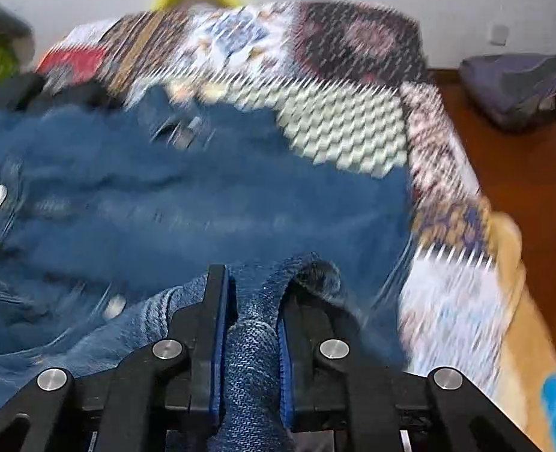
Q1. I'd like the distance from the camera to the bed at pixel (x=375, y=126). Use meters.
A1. Around 0.482 m

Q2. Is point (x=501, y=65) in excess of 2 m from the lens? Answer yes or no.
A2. No

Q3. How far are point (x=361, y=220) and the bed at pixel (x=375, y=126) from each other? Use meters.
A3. Around 0.225 m

